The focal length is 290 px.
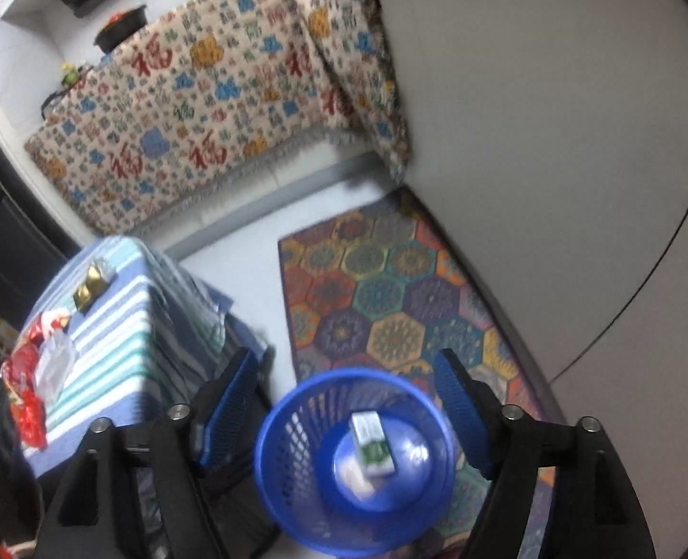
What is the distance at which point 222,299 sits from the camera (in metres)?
0.545

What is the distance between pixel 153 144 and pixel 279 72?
0.419 m

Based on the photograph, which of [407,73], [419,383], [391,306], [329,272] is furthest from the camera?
[329,272]

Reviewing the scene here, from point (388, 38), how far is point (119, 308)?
1.960ft

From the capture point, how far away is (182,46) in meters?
0.488

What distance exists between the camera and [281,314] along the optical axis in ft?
2.540

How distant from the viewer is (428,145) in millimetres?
518

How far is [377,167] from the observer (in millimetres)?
1017

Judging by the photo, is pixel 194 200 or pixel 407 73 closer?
pixel 407 73

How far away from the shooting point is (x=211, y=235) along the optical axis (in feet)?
3.341

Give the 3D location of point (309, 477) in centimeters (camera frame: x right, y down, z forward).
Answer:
(-5.8, 33.6, 41.6)

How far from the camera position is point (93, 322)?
268 millimetres

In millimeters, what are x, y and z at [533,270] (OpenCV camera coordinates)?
(265, -11, 352)

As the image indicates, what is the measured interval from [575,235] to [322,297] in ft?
2.022

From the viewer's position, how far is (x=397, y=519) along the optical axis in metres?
0.342

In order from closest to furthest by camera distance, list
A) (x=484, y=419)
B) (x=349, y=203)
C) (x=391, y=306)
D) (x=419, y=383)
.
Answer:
(x=484, y=419)
(x=419, y=383)
(x=391, y=306)
(x=349, y=203)

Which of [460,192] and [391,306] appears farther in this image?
[391,306]

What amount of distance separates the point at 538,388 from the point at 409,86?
0.631 m

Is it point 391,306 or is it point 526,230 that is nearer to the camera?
point 526,230

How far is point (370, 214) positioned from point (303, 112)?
1.243 feet

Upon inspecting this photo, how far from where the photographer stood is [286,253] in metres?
0.907

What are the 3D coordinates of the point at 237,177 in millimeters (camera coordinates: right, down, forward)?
(-339, -324, 853)

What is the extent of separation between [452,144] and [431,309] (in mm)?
376
